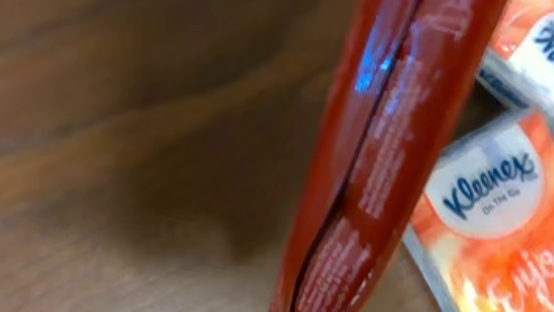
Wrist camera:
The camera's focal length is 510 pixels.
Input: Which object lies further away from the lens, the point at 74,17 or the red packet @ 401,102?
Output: point at 74,17
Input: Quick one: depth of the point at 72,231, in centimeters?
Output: 15.4
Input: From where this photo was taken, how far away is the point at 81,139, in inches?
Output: 6.2
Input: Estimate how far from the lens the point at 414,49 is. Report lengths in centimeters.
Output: 6.6
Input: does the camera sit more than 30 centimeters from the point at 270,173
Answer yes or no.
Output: No
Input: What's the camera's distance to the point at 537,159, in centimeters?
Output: 14.4
